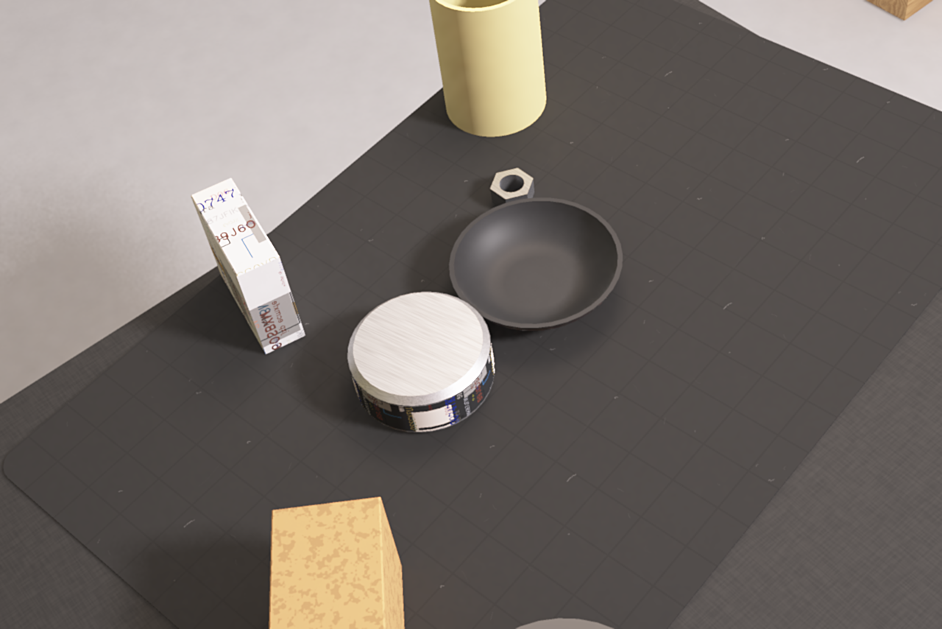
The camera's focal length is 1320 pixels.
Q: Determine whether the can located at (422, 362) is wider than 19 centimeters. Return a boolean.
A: false
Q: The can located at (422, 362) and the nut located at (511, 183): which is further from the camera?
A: the nut
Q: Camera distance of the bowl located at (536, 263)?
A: roughly 84.8 centimeters
